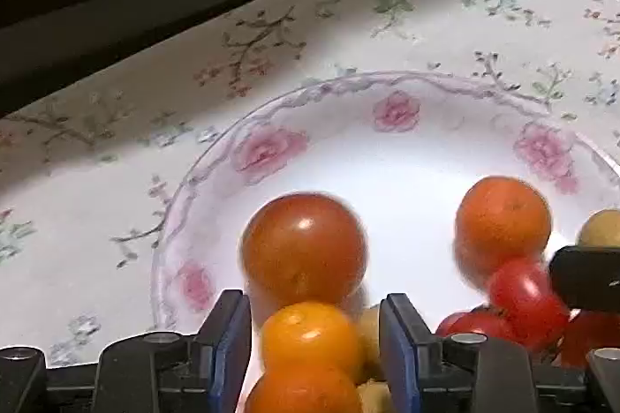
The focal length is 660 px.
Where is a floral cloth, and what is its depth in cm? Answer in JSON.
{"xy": [23, 236], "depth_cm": 24.5}
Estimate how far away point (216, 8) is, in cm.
31.4
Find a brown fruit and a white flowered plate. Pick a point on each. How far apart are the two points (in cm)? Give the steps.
Brown fruit: pixel (303, 247), depth ≈ 20.2 cm
White flowered plate: pixel (396, 147), depth ≈ 26.9 cm
Offset in the image plane ≈ 4.9 cm
Depth offset = 26.9 − 20.2 = 6.7 cm
Straight-line distance = √(offset in the image plane² + depth offset²) = √(4.9² + 6.7²) = 8.3 cm
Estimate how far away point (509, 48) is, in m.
0.330
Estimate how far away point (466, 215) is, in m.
0.229
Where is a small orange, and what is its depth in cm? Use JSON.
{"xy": [303, 410], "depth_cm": 16.1}
